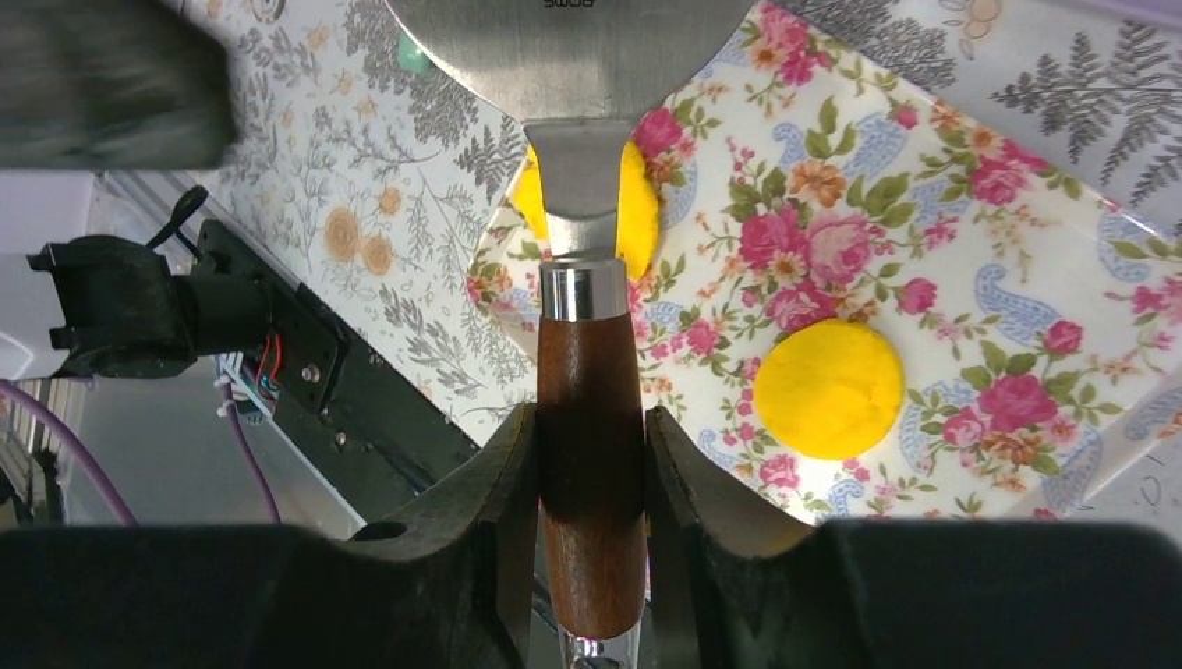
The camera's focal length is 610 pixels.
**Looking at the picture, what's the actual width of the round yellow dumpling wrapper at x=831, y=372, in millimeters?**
60 mm or so.

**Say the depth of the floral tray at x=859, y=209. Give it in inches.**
Depth: 10.4 in.

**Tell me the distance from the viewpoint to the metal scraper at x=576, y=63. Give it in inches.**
About 4.8 in from the camera.

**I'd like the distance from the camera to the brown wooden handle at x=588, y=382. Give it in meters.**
0.127 m or so.

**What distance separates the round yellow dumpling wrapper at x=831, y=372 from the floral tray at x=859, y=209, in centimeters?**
~7.3 cm

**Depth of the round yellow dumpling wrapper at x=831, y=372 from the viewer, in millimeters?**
About 269 mm from the camera.

